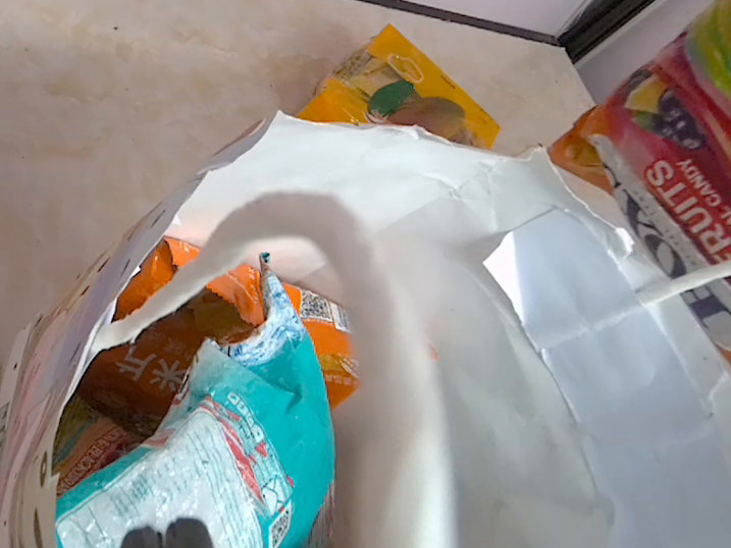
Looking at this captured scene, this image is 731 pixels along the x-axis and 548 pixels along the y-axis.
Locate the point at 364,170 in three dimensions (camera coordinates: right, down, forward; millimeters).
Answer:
(-2, -32, 229)

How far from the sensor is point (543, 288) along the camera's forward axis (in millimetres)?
274

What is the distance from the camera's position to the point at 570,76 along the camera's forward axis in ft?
3.052

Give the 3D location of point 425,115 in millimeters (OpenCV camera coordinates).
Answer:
(44, -125, 595)

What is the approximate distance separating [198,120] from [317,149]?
1.138 ft

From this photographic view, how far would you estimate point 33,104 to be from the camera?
43.1cm

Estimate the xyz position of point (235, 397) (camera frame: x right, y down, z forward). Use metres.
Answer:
(-0.042, 0.036, 0.218)

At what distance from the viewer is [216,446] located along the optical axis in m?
0.206

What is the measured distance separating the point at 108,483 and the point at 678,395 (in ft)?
0.605

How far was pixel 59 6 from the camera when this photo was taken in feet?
1.575

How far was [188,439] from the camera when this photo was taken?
20.0 cm

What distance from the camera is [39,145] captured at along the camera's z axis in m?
0.422

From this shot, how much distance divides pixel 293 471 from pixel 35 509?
0.096 metres

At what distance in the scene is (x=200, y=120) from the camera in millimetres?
524

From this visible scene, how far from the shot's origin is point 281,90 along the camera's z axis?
59.9 centimetres
